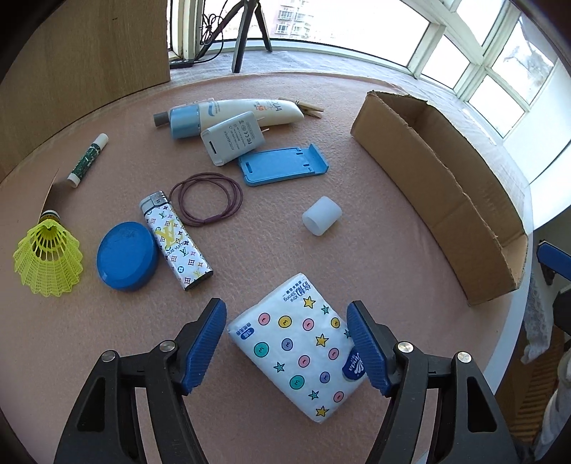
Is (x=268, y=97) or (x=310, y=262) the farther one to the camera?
(x=268, y=97)

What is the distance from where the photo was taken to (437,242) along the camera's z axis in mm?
194

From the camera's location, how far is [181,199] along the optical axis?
0.518ft

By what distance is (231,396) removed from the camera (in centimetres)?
10.9

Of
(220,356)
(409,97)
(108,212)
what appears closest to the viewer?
(220,356)

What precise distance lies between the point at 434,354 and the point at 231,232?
200 mm

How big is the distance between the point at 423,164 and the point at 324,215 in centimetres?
11.6

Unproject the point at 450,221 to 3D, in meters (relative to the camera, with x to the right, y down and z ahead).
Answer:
(0.158, -0.021, 0.168)

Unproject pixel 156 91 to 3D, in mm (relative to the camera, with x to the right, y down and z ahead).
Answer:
(-202, -235, 234)

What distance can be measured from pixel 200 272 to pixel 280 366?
0.074m

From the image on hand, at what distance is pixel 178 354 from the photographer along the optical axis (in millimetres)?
70

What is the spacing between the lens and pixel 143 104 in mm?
214

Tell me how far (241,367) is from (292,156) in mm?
181

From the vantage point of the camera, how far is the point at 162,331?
0.117 metres

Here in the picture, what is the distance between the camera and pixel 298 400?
9.3 centimetres

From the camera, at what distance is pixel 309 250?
0.536 ft

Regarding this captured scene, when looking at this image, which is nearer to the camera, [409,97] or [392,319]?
[392,319]
